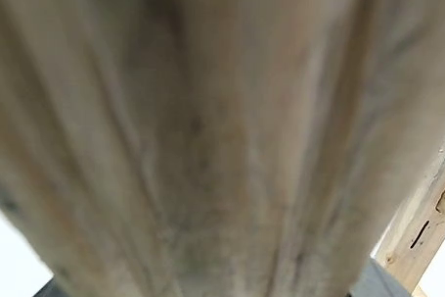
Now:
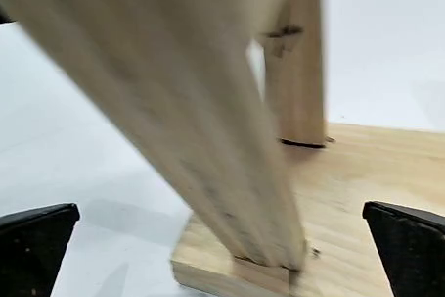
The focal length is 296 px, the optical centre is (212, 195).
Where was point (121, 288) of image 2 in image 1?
out of view
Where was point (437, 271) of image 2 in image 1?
on the gripper
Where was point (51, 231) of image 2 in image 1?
on the gripper
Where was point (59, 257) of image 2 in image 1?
on the gripper
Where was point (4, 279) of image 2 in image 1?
on the gripper
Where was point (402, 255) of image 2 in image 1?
on the gripper
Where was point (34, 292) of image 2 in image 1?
on the gripper
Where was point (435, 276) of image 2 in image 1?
on the gripper
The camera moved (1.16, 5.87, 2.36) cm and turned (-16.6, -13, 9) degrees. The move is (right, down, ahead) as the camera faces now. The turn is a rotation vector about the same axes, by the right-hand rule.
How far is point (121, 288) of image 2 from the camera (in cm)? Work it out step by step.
Match in image 1: out of view, so can't triangulate
Estimated depth: about 17.6 cm
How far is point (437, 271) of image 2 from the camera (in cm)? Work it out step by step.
Match in image 1: it moves with the camera, so can't triangulate
Estimated depth: about 6.7 cm
